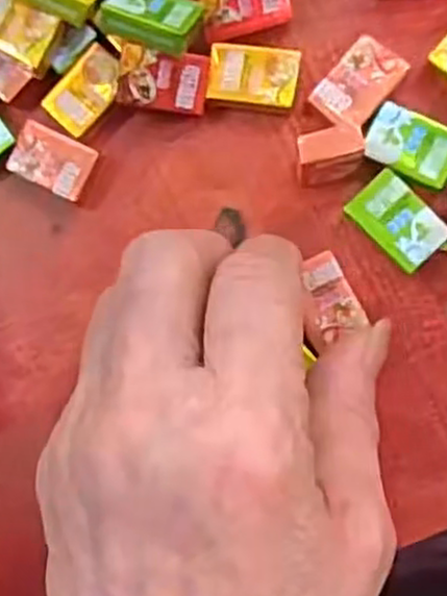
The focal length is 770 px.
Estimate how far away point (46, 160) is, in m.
0.225
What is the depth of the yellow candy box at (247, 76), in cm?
21.7
